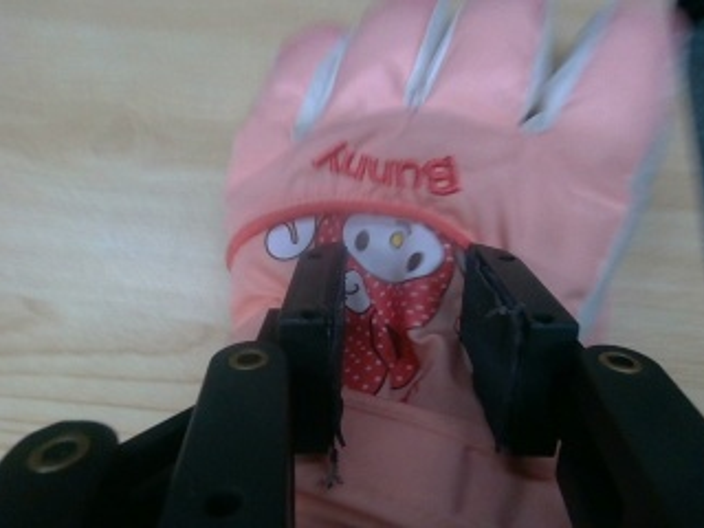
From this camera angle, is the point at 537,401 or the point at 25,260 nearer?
the point at 537,401

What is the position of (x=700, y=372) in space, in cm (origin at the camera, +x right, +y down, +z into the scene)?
(9.6, 3.0, 13.0)

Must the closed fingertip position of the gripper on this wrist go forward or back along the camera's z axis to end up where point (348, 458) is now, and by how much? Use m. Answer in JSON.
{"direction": "back", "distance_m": 0.019}

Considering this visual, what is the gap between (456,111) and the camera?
150 mm

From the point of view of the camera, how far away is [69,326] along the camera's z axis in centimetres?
13.5

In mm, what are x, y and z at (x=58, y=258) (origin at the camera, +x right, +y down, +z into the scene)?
(-87, -2, 142)

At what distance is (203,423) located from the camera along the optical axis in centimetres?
5.8

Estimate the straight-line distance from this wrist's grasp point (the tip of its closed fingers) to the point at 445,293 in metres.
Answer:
0.01

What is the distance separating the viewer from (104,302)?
138 millimetres

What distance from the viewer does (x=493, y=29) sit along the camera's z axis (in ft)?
0.53

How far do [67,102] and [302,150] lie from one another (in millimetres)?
89

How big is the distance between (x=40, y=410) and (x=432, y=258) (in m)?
0.11

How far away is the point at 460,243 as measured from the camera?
0.401 ft

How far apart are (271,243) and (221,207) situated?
0.03m

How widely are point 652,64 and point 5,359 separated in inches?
8.64

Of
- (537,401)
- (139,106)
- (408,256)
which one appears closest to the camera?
(537,401)

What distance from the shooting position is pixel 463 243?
0.401 ft

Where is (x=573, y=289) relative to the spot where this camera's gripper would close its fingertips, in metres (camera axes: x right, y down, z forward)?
(0.047, 0.000, 0.010)

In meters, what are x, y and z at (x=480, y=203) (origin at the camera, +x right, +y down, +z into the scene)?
(0.035, -0.017, 0.131)

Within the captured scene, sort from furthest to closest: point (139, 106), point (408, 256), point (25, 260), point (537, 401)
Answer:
point (139, 106)
point (25, 260)
point (408, 256)
point (537, 401)

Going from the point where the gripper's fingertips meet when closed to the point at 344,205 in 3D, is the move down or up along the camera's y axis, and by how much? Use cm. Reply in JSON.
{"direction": "up", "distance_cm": 2.2}

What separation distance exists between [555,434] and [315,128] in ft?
0.36

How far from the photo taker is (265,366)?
7.0cm

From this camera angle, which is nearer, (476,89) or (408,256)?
(408,256)

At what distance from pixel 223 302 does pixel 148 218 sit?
3.8 cm

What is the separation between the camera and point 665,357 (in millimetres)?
131

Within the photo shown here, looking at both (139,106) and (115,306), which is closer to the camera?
(115,306)
